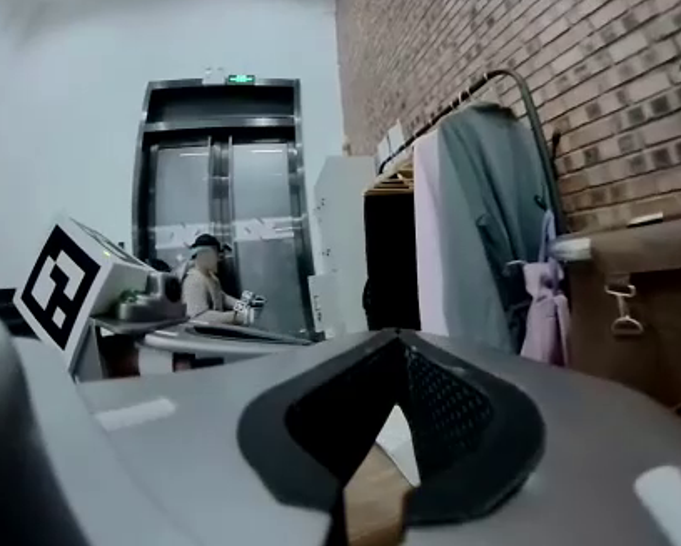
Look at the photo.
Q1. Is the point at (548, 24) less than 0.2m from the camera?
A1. Nope

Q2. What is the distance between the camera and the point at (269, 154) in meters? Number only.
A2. 2.74

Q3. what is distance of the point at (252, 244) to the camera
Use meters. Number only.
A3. 2.82

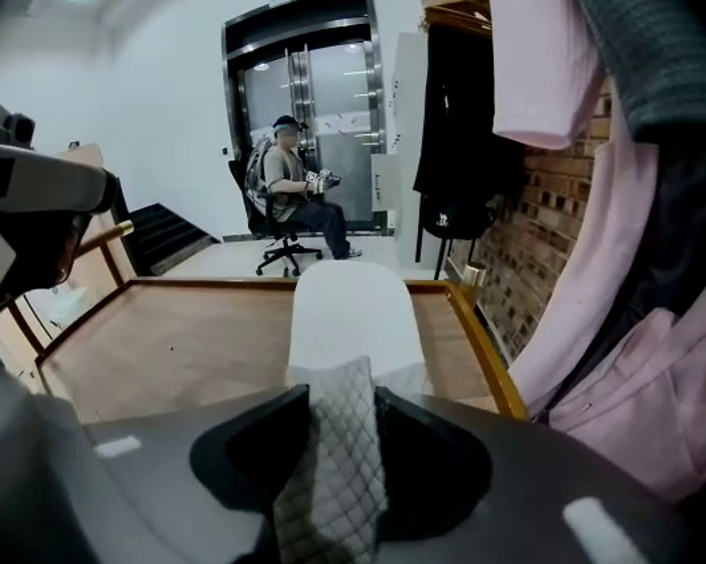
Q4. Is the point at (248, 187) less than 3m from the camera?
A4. Yep

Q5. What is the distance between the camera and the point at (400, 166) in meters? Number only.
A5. 1.33

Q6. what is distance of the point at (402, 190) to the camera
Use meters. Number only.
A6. 1.39

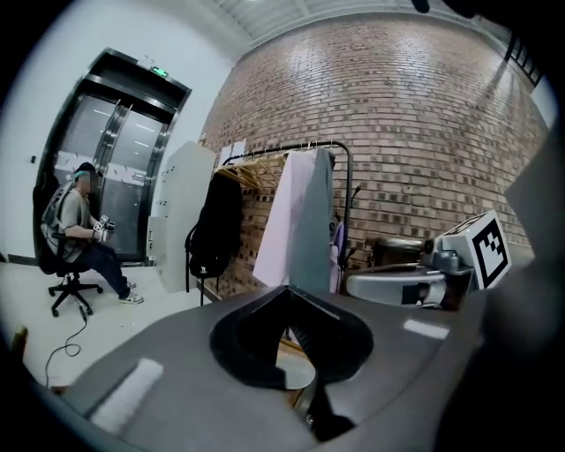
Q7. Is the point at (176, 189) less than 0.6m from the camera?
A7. Nope

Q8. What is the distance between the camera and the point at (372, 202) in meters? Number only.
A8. 0.69

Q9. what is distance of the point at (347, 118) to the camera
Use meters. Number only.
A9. 0.77

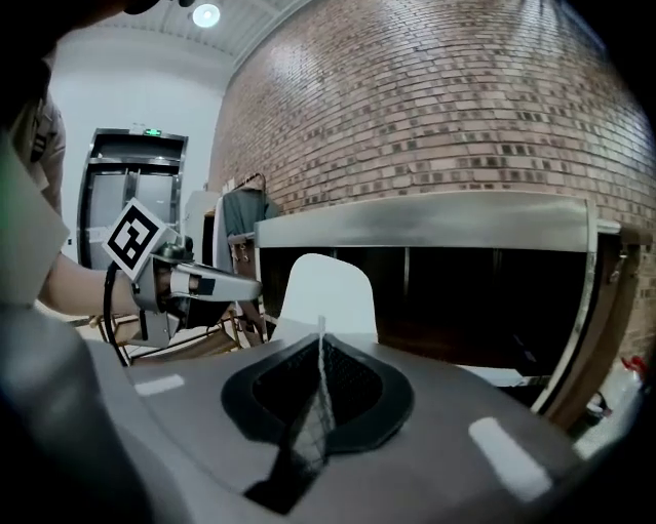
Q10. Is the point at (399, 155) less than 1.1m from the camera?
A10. Yep

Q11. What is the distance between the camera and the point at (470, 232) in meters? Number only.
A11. 0.16

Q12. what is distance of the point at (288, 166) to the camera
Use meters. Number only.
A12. 1.04

